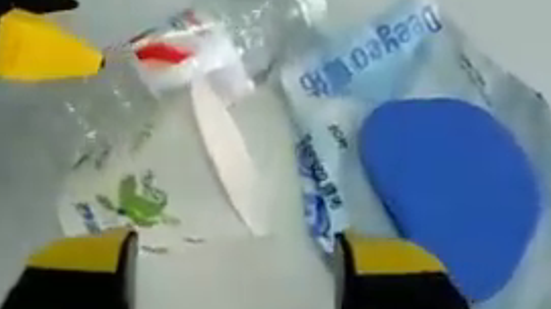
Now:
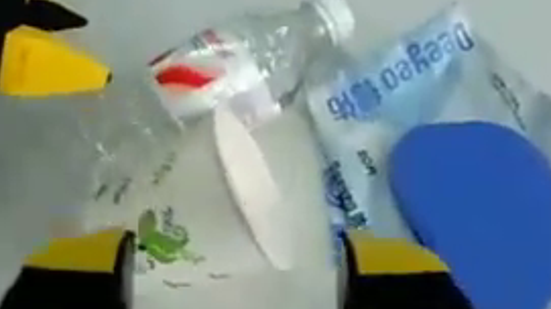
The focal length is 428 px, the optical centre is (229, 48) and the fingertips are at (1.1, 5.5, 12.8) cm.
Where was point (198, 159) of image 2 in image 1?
[176, 128]
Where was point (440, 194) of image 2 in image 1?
[409, 166]
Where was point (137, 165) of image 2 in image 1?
[116, 135]
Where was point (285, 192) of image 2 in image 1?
[260, 163]
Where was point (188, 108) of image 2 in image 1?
[166, 83]
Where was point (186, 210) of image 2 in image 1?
[164, 177]
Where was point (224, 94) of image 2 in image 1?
[201, 70]
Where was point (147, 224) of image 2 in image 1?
[127, 188]
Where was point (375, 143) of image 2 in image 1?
[346, 118]
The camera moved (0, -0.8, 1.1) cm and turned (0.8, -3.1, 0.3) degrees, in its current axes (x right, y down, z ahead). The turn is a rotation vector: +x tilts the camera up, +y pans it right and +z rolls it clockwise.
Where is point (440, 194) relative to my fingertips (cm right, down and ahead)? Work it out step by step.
In image 1: (409, 166)
Lens distortion: too large to triangulate
Depth by eye ≈ 16.6 cm
Right of the camera ≈ 9.4 cm
Down from the camera ≈ 6.5 cm
From the fingertips = (right, down, depth) - fingertips = (9.4, 6.5, 16.6) - (1.1, 5.5, 12.8) = (8.3, 1.0, 3.8) cm
Between the fingers? no
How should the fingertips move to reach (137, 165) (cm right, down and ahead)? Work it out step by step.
In image 1: (116, 135)
Lens distortion: too large to triangulate
Depth by eye ≈ 17.0 cm
Right of the camera ≈ -3.8 cm
Down from the camera ≈ 4.9 cm
From the fingertips = (right, down, depth) - fingertips = (-3.8, 4.9, 17.0) - (1.1, 5.5, 12.8) = (-4.9, -0.6, 4.2) cm
Between the fingers? no
